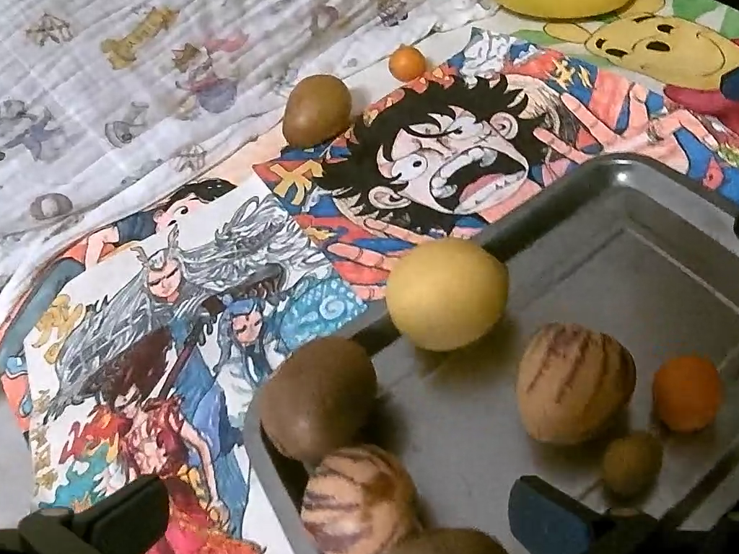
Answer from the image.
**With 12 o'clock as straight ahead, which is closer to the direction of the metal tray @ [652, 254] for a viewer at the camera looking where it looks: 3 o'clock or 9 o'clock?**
3 o'clock

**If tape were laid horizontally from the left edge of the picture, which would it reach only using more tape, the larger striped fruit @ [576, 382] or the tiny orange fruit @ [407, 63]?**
the larger striped fruit

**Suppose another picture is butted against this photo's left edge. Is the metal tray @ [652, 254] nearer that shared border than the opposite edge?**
no

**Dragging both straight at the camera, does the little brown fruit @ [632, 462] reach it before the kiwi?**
yes

